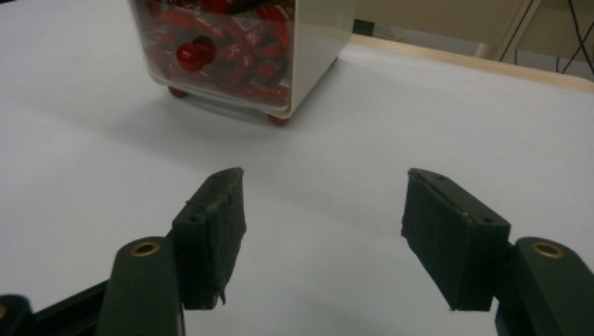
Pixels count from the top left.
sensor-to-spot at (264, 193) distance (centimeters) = 18
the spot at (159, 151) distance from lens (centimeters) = 21
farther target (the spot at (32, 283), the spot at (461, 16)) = spot at (461, 16)
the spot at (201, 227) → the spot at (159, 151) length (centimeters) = 16
